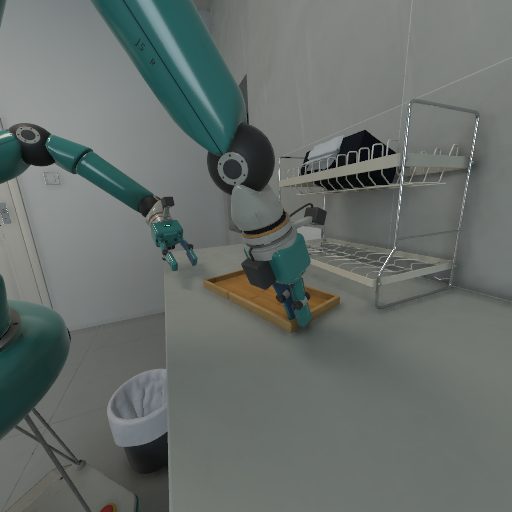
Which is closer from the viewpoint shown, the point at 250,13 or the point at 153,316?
the point at 250,13

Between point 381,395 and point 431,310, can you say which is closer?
point 381,395

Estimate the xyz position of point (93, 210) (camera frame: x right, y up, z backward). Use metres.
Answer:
(-1.318, 0.369, -1.803)

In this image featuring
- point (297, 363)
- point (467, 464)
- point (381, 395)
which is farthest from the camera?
point (297, 363)

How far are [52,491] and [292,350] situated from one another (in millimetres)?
900

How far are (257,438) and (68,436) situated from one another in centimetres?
136.1

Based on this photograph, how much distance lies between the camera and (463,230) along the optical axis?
453mm

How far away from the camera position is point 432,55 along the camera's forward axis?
0.46m

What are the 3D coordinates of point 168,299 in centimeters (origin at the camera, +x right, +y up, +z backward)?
(-19.0, -9.4, -48.1)

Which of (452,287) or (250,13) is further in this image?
(250,13)

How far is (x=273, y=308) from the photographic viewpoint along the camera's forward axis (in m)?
0.41

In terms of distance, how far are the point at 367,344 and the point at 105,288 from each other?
7.248 feet

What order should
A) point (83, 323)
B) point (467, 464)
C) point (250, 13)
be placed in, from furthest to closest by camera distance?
point (83, 323) > point (250, 13) > point (467, 464)

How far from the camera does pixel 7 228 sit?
64.15 inches

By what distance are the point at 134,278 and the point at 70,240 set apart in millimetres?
558

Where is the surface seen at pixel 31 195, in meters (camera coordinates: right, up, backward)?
(-1.660, 0.447, -1.642)

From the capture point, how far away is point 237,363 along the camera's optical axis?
27.8cm

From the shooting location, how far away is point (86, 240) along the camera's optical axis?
1.82m

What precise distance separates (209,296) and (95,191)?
1858 mm

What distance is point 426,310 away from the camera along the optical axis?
38.6 centimetres

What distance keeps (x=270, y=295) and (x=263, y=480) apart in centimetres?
31.9

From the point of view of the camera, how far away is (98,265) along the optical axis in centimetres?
189.1

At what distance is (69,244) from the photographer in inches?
70.33
